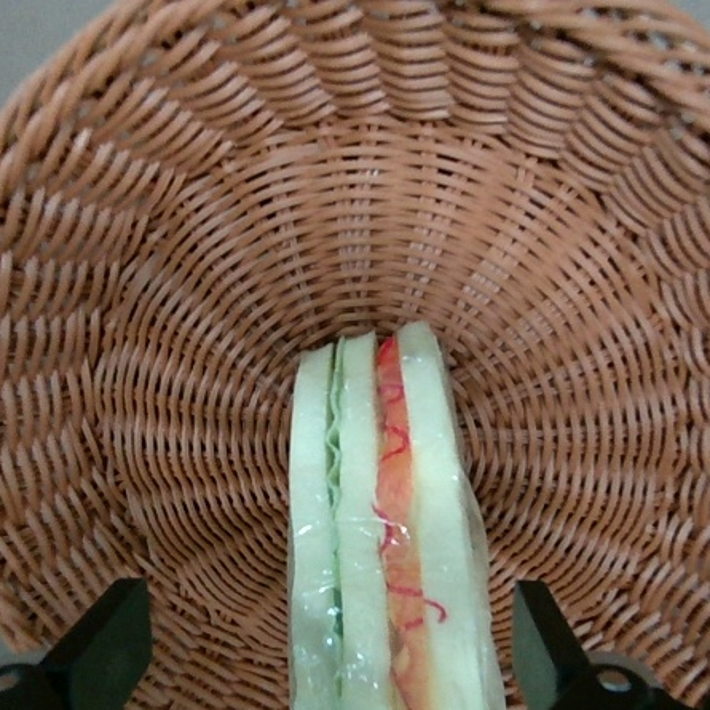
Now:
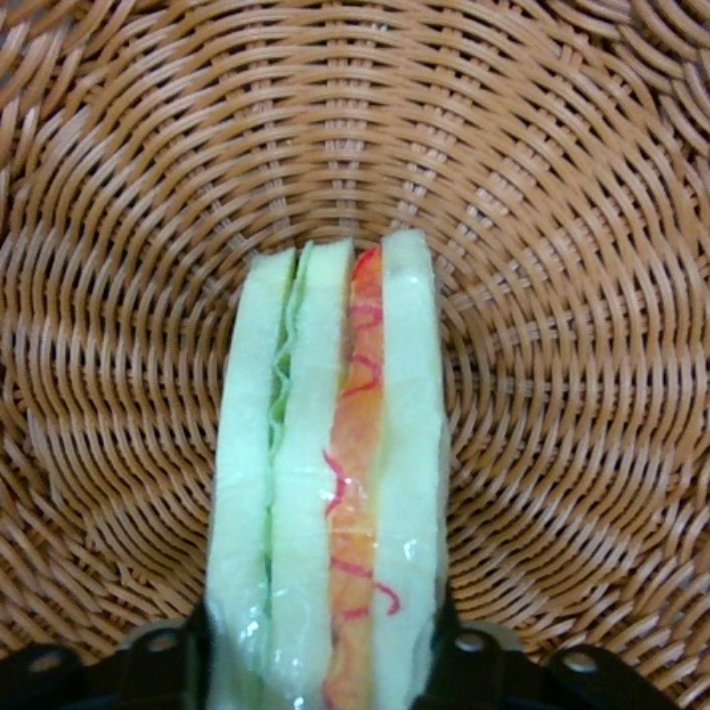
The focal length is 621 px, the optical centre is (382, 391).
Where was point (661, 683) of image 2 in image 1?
[665, 669]
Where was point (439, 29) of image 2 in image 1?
[419, 168]
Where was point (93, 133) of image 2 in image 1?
[161, 273]
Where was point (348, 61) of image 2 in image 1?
[351, 201]
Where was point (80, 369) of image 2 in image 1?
[166, 454]
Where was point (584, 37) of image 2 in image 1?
[534, 159]
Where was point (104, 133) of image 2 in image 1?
[170, 272]
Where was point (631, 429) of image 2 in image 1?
[615, 459]
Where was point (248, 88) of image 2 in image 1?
[277, 229]
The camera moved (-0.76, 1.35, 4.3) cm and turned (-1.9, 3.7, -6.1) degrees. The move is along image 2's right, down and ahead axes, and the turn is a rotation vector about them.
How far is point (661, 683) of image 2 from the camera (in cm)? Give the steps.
Same point in image 1: (665, 669)
Lens distortion: small
Corrected for the turn = (665, 669) rotated by (1.9, -3.7, 6.1) degrees = (586, 663)
Disparity in x = 586 − 661 = -75 px
Pixels from centre = 586 − 382 = 204 px
Depth = (focal length × move right − pixels from centre × move ahead) / disparity = (621 × (-0.76) − 204 × 4.3) / (-75) = (-471.96 − 877.2) / (-75) = -1349.16 / (-75) = 18.0 cm
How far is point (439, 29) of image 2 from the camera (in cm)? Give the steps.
Same point in image 1: (419, 168)
Lens distortion: small
Corrected for the turn = (419, 168) rotated by (1.9, -3.7, 6.1) degrees = (404, 148)
Disparity in y = 148 − 29 = 119 px
Pixels from centre = 148 − 391 = -243 px
Depth = (focal length × move down − pixels from centre × move ahead) / disparity = (621 × 1.35 − (-243) × 4.3) / 119 = (838.35 − (-1044.9)) / 119 = 1883.25 / 119 = 15.8 cm
